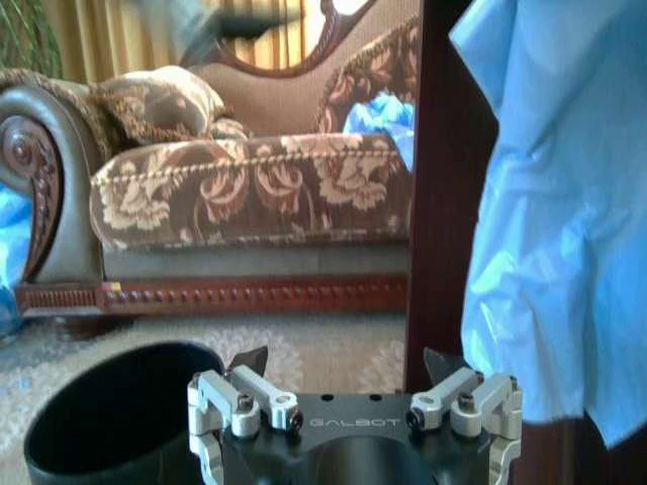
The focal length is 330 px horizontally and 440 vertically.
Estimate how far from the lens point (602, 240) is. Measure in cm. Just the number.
26.5
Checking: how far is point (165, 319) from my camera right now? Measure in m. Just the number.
1.156
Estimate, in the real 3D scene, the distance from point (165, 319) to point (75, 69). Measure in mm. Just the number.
1931
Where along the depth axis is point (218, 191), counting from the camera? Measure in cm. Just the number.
90.3
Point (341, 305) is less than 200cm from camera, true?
yes
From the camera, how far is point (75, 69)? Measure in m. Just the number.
2.231
